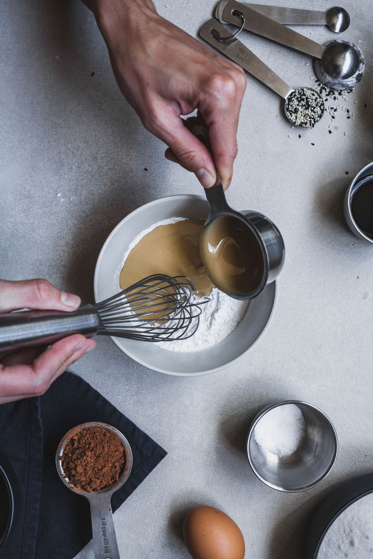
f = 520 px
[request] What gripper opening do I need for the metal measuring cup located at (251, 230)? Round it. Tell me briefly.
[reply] Looks like 0.05 m.
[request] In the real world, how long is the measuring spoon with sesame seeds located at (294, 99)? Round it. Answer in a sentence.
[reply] It's about 0.12 m long.
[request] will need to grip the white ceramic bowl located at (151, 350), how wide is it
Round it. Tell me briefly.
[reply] roughly 0.14 m
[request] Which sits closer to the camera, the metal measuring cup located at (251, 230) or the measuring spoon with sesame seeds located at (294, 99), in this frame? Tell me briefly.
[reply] Looks like the metal measuring cup.
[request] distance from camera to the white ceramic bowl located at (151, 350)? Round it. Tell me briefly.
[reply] 0.40 m or so.
